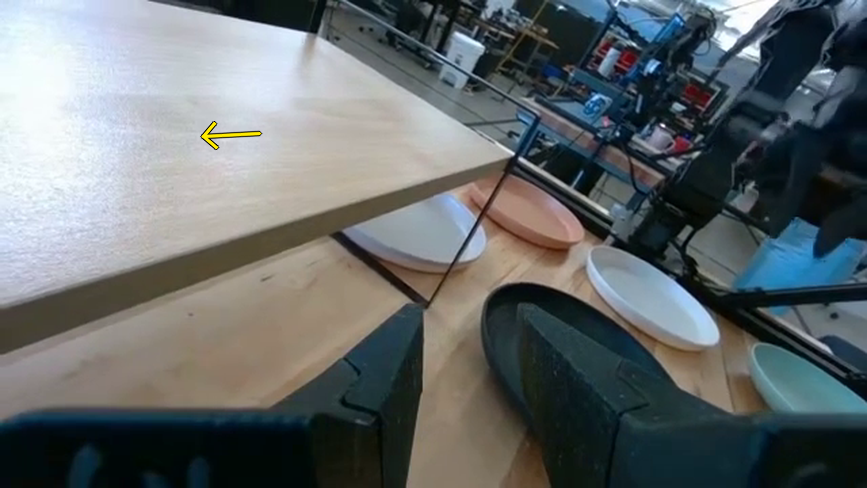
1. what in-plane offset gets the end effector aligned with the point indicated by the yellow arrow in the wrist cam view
8.9 cm left; 4.1 cm up
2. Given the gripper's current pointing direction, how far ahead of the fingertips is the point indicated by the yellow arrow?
5.4 cm
